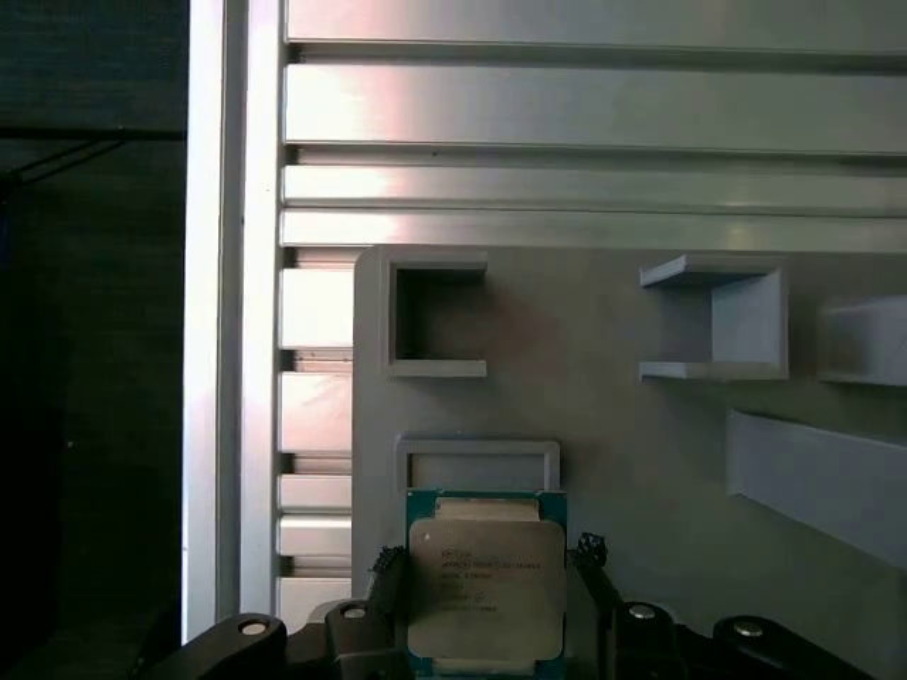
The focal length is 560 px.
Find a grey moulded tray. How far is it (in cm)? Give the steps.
Location: (739, 340)
Opposite edges: (713, 255), (713, 380)
Apparent span = 380 - 255 = 125 px
Physical span: about 3.9 cm
Distance = focal length * physical span / apparent span = 560 * 3.9 / 125 = 17.5 cm
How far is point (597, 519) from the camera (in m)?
0.21
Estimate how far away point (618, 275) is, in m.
0.21
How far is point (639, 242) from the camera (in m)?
0.22
